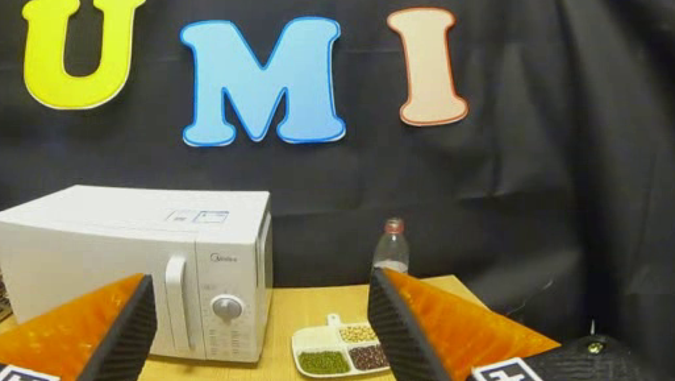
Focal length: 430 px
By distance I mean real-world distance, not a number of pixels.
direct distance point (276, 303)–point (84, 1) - 88 centimeters.
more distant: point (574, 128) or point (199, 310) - Point (574, 128).
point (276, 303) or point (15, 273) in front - Point (15, 273).
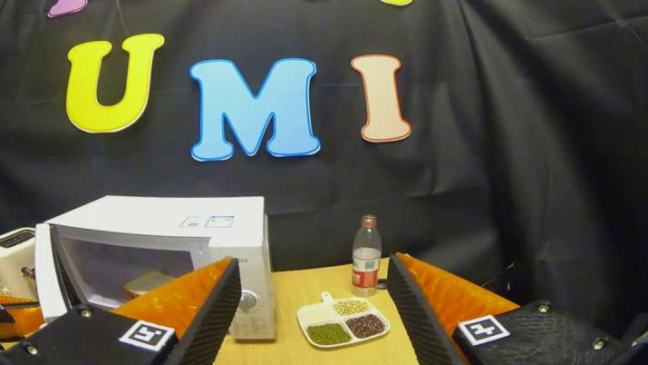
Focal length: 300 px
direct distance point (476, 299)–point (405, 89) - 84 centimeters.
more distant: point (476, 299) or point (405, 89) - Point (405, 89).
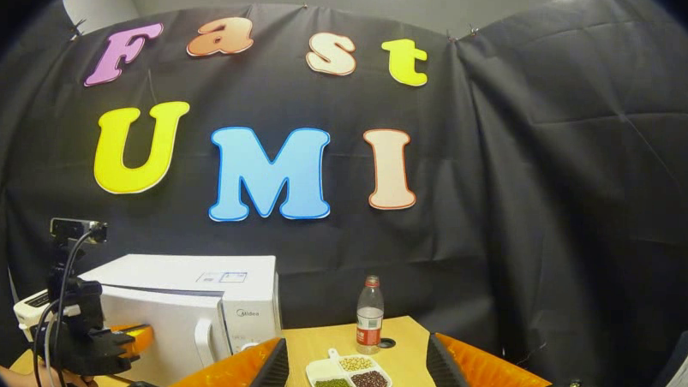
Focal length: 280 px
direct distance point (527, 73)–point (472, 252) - 79 centimeters.
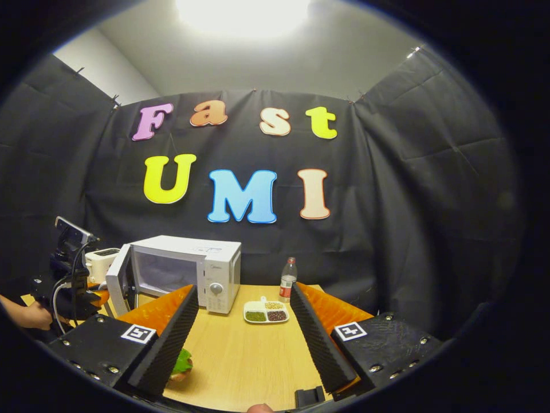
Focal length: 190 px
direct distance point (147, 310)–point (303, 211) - 90 centimeters.
